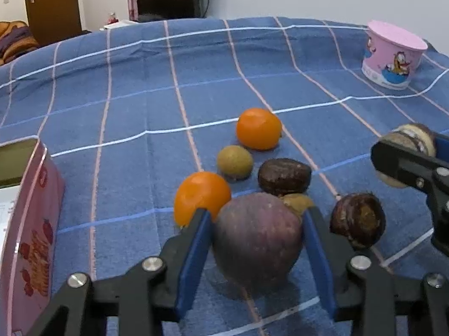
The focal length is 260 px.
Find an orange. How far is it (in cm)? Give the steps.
Location: (258, 127)
Opposite edges: (236, 125), (281, 132)
Span in pixels = √((281 − 236)² + (132 − 125)²) = 46 px
Actual span ≈ 3.8 cm
Depth = focal length × actual span ÷ span in pixels = 260 × 3.8 ÷ 46 = 21.5 cm
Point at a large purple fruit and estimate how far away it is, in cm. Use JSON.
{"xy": [258, 234], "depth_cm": 10.5}
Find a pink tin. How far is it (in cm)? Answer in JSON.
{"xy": [393, 52], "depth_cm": 32.4}
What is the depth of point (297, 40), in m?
0.385
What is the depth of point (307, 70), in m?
0.374
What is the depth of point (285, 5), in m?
1.160
